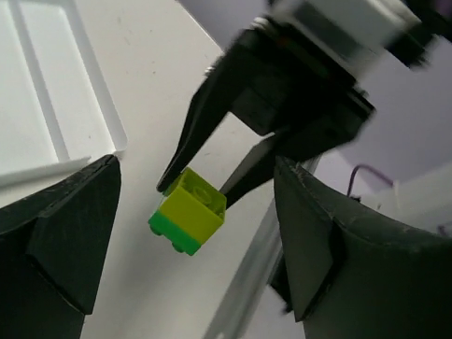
### If the gripper is at the image centre, which way, right or left, must it move in the image to get away from the white tray seen at (20, 109)?
Right

### With col = 1 - int(2 * x / width), which index would the white tray seen at (20, 109) get, column 0 or column 1?
Column 1

